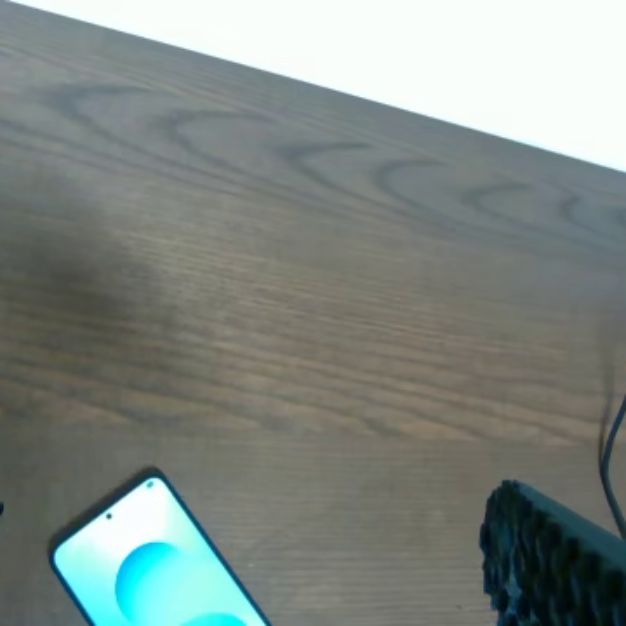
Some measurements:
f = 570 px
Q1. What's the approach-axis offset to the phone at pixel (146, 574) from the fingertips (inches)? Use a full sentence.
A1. The gripper's remaining advance to be level with the phone at pixel (146, 574) is 5.5 in.

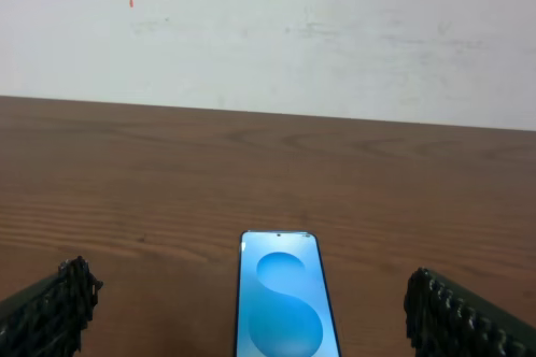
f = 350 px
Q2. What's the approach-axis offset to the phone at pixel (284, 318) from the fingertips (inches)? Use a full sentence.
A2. The gripper's remaining advance to be level with the phone at pixel (284, 318) is 4.5 in.

